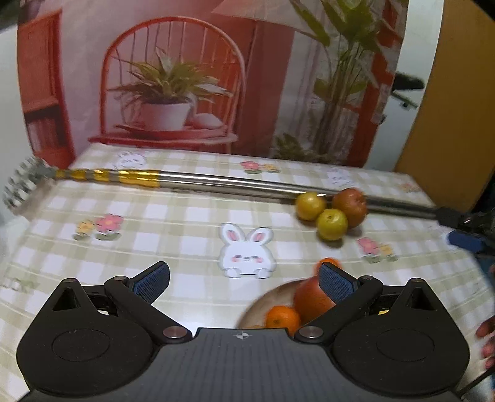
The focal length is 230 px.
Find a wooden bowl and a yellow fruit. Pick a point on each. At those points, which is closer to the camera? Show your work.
Wooden bowl: at (282, 295), depth ≈ 22.4 cm
Yellow fruit: at (310, 205), depth ≈ 32.2 cm
Depths: 22.4 < 32.2
Closer: wooden bowl
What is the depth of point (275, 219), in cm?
33.6
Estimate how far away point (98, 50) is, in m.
0.382
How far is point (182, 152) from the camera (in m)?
0.461
